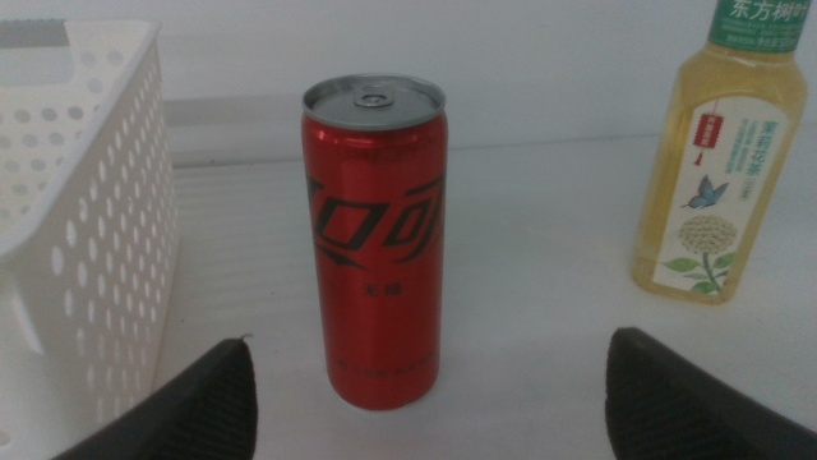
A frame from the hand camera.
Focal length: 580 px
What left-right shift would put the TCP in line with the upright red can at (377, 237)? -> 1.6 centimeters to the left
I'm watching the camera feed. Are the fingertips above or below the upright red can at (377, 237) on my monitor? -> Below
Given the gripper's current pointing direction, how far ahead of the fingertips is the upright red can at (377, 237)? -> Approximately 9.6 centimeters
